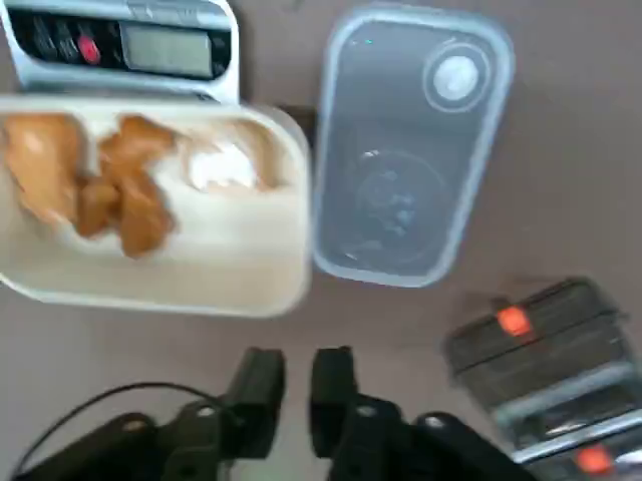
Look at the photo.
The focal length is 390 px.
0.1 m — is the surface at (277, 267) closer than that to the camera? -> No
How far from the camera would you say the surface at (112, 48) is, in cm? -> 24 cm
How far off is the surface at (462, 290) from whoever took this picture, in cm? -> 32 cm
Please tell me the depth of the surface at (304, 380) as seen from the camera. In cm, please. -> 39 cm
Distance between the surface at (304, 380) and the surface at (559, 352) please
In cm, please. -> 23 cm
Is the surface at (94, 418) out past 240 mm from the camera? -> Yes
